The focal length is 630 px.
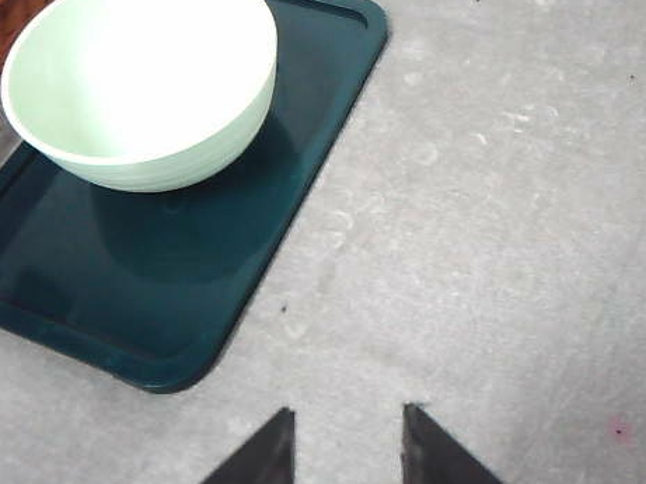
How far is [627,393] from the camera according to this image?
269 millimetres

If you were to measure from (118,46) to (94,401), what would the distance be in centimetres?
19.3

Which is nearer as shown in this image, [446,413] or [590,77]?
[446,413]

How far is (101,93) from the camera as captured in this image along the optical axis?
0.358m

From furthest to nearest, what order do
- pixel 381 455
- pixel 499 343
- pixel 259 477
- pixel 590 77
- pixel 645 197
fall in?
pixel 590 77
pixel 645 197
pixel 499 343
pixel 381 455
pixel 259 477

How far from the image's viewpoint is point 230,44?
1.145 ft

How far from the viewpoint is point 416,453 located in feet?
0.333

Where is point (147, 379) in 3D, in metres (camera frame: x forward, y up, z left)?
(0.285, -0.062, 0.078)

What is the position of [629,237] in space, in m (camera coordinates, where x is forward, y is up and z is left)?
(0.308, 0.002, -0.151)

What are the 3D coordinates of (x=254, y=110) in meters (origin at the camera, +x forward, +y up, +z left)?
(0.301, 0.061, 0.032)

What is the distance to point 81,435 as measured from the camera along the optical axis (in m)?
0.284

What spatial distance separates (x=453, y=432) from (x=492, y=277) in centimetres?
7.9

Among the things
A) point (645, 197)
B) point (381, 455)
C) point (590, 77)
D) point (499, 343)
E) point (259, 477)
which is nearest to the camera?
point (259, 477)

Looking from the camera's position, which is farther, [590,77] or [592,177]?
[590,77]

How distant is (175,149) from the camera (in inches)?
11.10

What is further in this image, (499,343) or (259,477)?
(499,343)

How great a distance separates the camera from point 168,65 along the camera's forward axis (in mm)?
368

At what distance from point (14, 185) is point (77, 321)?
0.097 meters

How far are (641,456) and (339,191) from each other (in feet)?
0.618

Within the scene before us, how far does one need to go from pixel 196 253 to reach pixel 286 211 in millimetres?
50

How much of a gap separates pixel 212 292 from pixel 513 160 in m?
0.173

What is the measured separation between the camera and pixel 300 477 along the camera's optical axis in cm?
26.5

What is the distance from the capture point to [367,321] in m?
0.299
